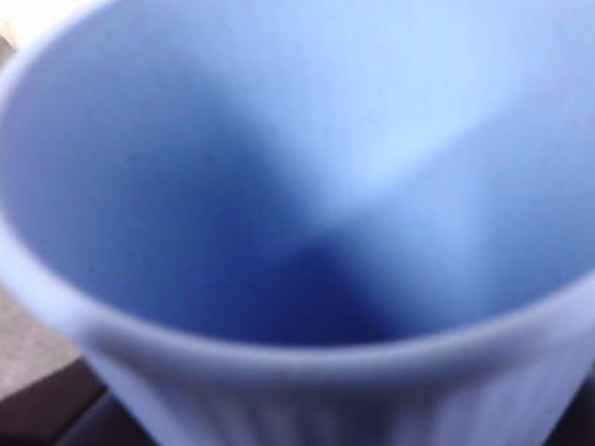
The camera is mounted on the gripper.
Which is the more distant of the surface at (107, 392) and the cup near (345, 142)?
I think the cup near (345, 142).

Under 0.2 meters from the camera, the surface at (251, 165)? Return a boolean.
true

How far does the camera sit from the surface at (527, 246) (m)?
0.099 meters or so.

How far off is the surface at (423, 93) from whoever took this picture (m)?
I'd estimate 0.102 meters.

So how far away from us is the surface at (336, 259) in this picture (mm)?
Estimated at 129 millimeters.

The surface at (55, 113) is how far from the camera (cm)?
8.2 centimeters from the camera.

